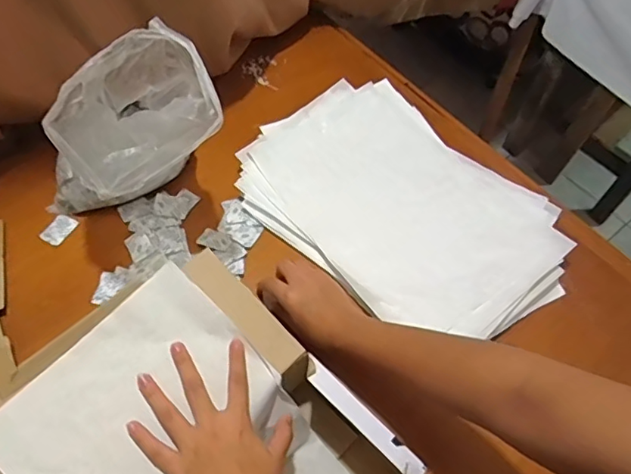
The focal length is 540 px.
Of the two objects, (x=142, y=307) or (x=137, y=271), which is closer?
(x=142, y=307)

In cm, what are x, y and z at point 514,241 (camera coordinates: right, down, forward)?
(24.9, 0.5, 67.3)

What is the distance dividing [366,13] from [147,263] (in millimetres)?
601

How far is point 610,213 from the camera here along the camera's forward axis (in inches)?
67.10

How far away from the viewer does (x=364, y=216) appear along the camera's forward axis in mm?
701

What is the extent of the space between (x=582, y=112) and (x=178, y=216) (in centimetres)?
127.7

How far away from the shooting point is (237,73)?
84.2 cm

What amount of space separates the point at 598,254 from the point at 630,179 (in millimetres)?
1078

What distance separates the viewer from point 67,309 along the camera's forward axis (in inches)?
24.63

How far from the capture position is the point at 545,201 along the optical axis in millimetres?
706

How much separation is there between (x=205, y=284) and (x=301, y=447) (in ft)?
0.657

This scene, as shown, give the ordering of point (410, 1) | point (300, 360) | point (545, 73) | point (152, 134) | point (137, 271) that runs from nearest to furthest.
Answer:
point (300, 360)
point (152, 134)
point (137, 271)
point (410, 1)
point (545, 73)

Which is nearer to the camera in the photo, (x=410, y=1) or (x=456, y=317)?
(x=456, y=317)

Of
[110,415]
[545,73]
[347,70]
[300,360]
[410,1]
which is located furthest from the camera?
[545,73]

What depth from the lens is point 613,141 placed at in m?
1.521

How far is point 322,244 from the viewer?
0.669m

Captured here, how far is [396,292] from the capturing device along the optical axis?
64.0 centimetres

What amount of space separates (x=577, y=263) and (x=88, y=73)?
602 mm

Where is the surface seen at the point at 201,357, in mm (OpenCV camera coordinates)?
(-104, 110, 490)

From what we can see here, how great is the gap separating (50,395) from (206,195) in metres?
0.335

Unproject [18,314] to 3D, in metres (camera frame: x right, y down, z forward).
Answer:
(-0.340, 0.089, 0.613)

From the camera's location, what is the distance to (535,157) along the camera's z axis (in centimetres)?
176.9

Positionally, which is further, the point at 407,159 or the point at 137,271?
the point at 407,159
